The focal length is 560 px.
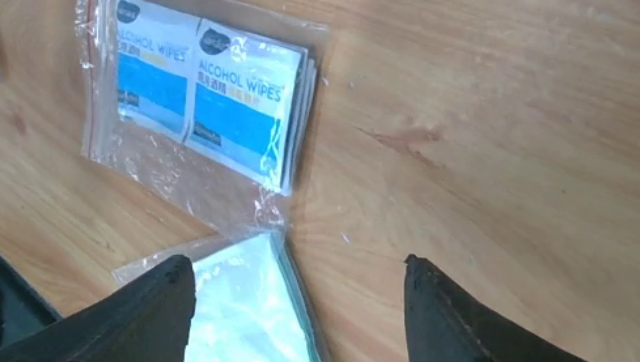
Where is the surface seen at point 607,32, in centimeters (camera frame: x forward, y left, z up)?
(13.3, -6.7, 3.5)

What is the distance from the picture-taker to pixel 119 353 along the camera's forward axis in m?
0.09

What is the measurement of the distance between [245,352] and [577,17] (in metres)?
0.17

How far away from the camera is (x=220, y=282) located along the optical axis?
23.2 cm

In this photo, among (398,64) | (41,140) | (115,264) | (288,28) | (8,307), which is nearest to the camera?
(398,64)

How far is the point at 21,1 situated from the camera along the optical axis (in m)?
0.30

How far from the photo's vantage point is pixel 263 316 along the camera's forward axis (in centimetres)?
21.7

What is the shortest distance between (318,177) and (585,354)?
0.10 metres

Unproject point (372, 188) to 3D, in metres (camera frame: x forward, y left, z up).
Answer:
(0.184, -0.017, -0.003)

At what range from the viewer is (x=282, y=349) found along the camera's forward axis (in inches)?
8.42

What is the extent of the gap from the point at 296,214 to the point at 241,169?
0.03m

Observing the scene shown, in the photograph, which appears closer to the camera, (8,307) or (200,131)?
(200,131)

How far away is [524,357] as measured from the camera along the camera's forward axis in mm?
79

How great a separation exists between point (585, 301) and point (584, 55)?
2.52 inches

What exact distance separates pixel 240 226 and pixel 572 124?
0.430 ft

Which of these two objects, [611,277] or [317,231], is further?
[317,231]

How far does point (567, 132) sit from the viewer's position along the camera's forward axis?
5.63 inches

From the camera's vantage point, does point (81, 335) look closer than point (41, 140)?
Yes

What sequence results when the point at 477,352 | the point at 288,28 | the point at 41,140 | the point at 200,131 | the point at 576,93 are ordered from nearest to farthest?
the point at 477,352 < the point at 576,93 < the point at 288,28 < the point at 200,131 < the point at 41,140

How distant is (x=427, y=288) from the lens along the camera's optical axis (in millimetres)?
114

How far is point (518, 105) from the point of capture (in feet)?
0.49

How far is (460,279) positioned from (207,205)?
113 millimetres

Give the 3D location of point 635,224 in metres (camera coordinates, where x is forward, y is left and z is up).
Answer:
(0.138, -0.078, -0.011)
